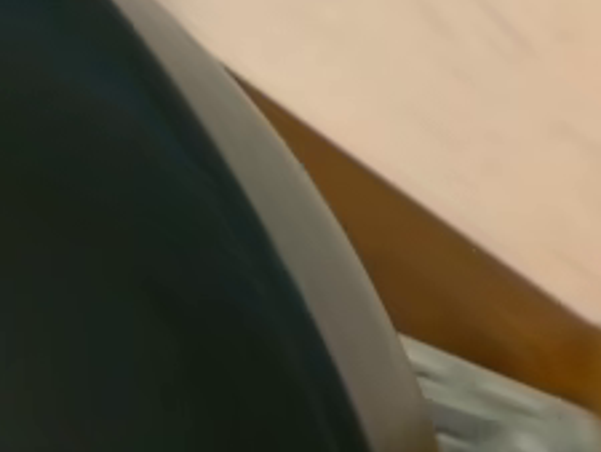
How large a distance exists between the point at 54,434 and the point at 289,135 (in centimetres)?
39.3

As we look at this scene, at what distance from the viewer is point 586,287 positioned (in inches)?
26.37

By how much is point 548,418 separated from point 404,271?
5.45 inches

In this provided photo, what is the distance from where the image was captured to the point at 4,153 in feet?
0.423

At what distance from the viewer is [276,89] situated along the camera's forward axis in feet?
1.679

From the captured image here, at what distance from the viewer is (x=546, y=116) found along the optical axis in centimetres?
48.0

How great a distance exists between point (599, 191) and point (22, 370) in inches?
18.42

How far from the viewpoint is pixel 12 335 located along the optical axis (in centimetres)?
14.0

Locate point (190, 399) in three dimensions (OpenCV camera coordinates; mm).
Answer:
(-15, 24, 126)

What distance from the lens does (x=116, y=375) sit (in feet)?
0.433

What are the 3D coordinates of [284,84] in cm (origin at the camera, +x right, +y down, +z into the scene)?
(-0.7, -8.1, 50.5)

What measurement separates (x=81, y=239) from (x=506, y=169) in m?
0.445

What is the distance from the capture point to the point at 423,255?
1.933 feet

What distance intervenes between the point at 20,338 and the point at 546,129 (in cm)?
40.6

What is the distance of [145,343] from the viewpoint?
0.420ft

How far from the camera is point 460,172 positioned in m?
0.554

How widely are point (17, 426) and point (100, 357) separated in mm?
22

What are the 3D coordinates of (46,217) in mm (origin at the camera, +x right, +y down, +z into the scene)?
(-34, -1, 130)
